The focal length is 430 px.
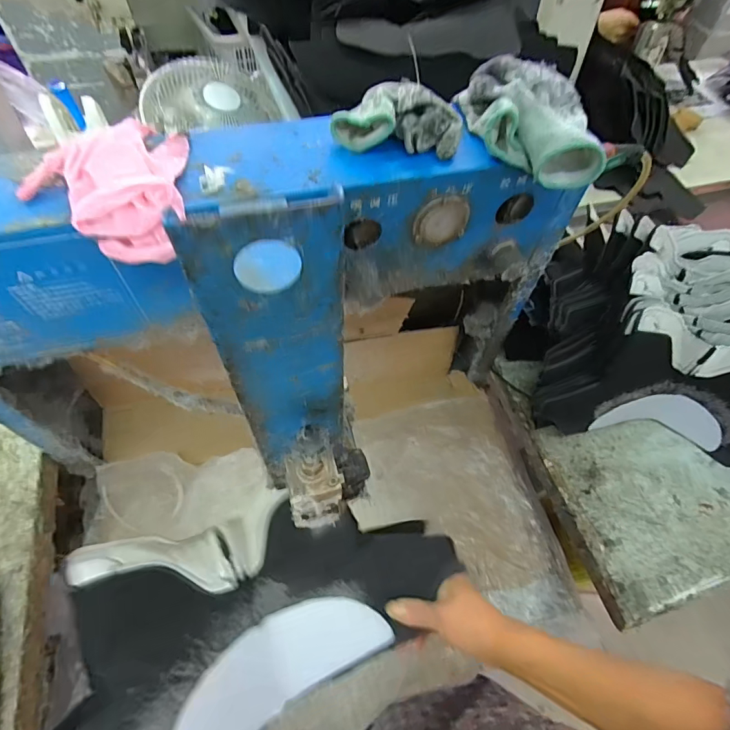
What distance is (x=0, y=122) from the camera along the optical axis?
76.2 centimetres

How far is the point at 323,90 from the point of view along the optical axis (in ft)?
1.72

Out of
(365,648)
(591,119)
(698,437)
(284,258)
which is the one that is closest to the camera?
(284,258)

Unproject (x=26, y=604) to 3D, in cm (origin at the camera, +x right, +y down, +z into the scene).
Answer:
(-39.1, 27.7, 49.7)

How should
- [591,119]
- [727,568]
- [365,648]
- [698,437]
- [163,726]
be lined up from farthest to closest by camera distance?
[591,119], [698,437], [727,568], [365,648], [163,726]

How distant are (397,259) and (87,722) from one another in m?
0.46

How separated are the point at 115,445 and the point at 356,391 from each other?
1.376ft

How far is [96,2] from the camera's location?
2.214 feet

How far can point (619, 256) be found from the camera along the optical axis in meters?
0.61

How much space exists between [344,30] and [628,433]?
71.0cm

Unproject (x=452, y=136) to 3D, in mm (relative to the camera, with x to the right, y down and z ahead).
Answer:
(79, -207, 390)

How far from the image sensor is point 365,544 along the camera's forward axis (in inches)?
16.90

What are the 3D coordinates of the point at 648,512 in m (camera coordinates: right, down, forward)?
(0.400, 0.208, 0.606)

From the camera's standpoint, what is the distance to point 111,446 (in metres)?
0.67

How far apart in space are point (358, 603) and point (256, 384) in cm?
29.3

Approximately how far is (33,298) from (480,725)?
27.56 inches

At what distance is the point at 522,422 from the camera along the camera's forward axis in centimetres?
68.4

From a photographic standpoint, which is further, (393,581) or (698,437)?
(698,437)

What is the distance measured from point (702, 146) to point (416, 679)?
1.37 meters

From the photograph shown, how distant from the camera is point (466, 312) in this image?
2.279 ft

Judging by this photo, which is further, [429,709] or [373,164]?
[429,709]

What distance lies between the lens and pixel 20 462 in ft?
1.89
